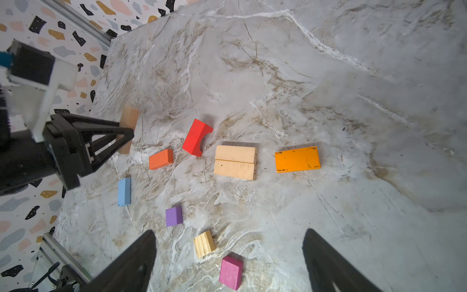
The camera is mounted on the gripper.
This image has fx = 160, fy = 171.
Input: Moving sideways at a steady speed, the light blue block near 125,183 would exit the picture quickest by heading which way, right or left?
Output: Left
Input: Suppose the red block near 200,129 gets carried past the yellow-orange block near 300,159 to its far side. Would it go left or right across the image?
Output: Right
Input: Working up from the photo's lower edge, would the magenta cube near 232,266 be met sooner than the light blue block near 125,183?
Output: Yes
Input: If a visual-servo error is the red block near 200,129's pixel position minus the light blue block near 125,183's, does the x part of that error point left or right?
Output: Right
